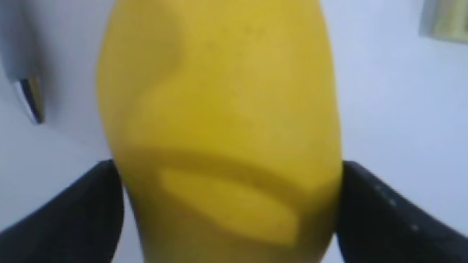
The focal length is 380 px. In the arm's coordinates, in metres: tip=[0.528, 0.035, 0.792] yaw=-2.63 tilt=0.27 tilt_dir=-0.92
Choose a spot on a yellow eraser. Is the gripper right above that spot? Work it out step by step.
Yellow eraser: at (451, 21)
Where the gripper would land: (227, 198)
Offset right in the picture ≈ 0.072 m
Offset up in the picture ≈ 0.056 m
Picture right, in the arm's axes = (cos(yaw), sin(yaw)) = (cos(-2.63), sin(-2.63)) = (-0.872, -0.490)
Picture up, in the arm's axes = (-sin(yaw), cos(yaw)) = (0.490, -0.872)
Move = offset right × picture right + offset up × picture up = 0.072 × (-0.872, -0.490) + 0.056 × (0.490, -0.872) = (-0.035, -0.084) m
Target = tip + move = (0.528, 0.035) + (-0.035, -0.084) = (0.493, -0.049) m
Length of the move = √((-0.035)² + (-0.084)²) = 0.091 m
Lined up (within 0.02 m)? 0.091 ≥ 0.02, so no
